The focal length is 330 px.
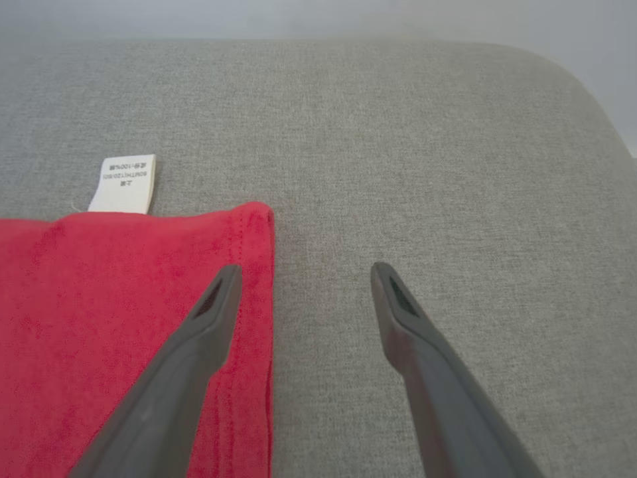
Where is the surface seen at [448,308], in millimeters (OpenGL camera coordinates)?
(57, -30, -141)

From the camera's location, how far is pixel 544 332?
0.460 feet

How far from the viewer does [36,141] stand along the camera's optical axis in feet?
0.570

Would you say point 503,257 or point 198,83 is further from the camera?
point 198,83

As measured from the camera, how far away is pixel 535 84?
0.234 metres

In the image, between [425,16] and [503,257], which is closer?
[503,257]

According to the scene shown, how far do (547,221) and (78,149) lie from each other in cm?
24.8

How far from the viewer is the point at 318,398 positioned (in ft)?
0.397

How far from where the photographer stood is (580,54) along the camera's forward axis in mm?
373

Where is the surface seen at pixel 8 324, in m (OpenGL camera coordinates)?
(-0.123, -0.034, -0.123)

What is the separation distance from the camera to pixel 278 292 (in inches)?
5.49

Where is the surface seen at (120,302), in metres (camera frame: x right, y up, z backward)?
(-0.081, -0.026, -0.131)

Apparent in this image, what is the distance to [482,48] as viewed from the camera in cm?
25.3

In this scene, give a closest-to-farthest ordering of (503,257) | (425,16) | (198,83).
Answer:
(503,257), (198,83), (425,16)

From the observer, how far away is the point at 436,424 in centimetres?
5.9

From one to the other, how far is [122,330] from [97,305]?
1.6cm

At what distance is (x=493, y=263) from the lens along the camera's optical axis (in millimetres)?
154

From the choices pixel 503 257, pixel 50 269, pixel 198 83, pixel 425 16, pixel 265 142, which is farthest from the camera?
pixel 425 16

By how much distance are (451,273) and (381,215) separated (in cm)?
4.2

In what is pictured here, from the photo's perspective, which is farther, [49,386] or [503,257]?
[503,257]

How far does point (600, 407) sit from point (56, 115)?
30.6 cm

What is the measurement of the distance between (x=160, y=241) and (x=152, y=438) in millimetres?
101
